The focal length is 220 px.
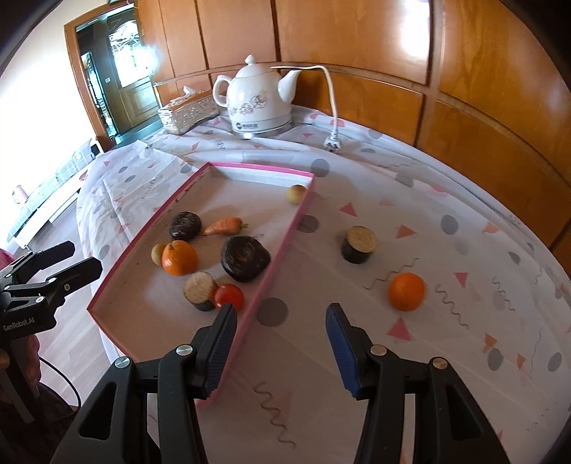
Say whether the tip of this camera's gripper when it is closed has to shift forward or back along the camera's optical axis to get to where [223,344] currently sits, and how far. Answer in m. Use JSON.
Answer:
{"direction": "back", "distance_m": 0.042}

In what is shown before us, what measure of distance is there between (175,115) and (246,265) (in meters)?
0.579

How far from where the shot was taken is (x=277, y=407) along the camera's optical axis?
0.501 feet

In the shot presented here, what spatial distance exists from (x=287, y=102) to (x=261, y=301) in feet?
1.397

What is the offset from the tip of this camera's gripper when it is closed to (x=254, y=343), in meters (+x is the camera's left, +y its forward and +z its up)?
(0.025, 0.061, -0.051)

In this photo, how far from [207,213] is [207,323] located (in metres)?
0.162

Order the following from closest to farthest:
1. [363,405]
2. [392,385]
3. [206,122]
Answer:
[392,385], [363,405], [206,122]

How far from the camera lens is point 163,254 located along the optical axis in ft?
0.726

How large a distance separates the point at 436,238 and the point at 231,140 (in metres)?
0.449

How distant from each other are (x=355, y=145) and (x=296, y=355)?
40.6 cm

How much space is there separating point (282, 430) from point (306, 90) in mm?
628

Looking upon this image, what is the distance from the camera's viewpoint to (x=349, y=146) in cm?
40.0

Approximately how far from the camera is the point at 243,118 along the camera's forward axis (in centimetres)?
41.8

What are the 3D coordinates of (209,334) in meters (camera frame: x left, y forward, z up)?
(0.031, 0.086, -0.037)

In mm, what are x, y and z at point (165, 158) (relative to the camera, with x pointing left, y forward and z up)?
(281, 451, 222)

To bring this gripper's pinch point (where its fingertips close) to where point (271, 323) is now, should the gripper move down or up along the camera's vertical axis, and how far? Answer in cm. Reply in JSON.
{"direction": "down", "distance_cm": 3.5}

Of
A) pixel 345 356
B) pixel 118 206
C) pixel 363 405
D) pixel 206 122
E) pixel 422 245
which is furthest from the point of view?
pixel 206 122

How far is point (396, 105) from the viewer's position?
321 mm

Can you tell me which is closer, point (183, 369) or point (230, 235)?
point (183, 369)

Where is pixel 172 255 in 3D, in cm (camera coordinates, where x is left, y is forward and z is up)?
(11.6, 21.5, -0.7)

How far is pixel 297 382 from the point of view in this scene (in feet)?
0.547

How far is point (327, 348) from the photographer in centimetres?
18.4

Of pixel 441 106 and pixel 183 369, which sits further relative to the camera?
pixel 441 106

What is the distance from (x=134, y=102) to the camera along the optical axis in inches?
107.46

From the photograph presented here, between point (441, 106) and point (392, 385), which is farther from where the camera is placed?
point (441, 106)

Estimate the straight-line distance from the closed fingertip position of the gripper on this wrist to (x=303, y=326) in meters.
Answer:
0.082

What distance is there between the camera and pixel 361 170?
1.008 ft
